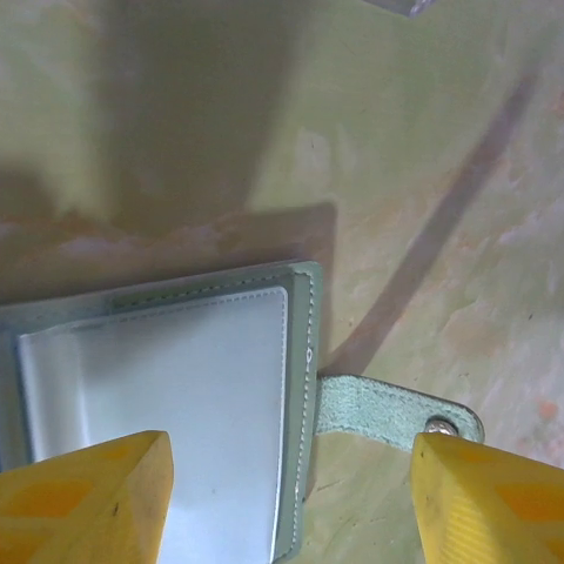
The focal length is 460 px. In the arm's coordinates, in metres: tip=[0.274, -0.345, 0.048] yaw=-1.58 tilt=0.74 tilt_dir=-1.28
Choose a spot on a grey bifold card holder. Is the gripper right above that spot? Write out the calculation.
Grey bifold card holder: pixel (203, 358)
Going straight down, the gripper lands at: (222, 377)
Error right in the image ~ -0.004 m
Error up in the image ~ 0.007 m
Image right, in the arm's axes = (cos(yaw), sin(yaw)) = (cos(-1.58), sin(-1.58)) = (-0.009, -1.000)
Image up, in the arm's axes = (-sin(yaw), cos(yaw)) = (1.000, -0.009)
Move = error right * image right + error up * image up = -0.004 * (-0.009, -1.000) + 0.007 * (1.000, -0.009) = (0.007, 0.004) m
New position = tip + move = (0.274, -0.345) + (0.007, 0.004) = (0.281, -0.341) m
Distance to move = sqrt(0.007**2 + 0.004**2) = 0.008 m
Lined up (within 0.02 m)? 0.008 < 0.02, so yes
